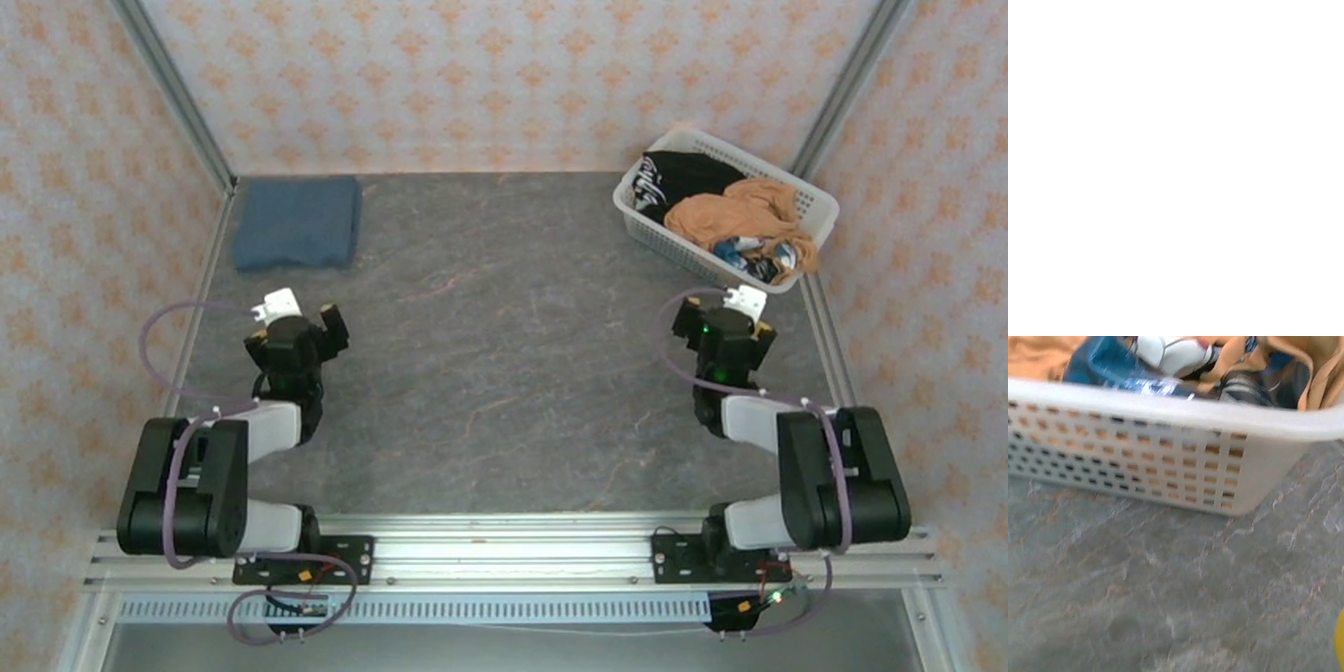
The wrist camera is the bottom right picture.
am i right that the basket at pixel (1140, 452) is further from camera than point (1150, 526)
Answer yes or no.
no
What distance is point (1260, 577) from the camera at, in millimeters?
199 millimeters
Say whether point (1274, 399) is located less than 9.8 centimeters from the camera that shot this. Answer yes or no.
no
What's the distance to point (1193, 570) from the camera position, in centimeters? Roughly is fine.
20 centimeters
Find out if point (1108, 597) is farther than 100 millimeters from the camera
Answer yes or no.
yes
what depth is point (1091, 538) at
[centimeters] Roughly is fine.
22 centimeters
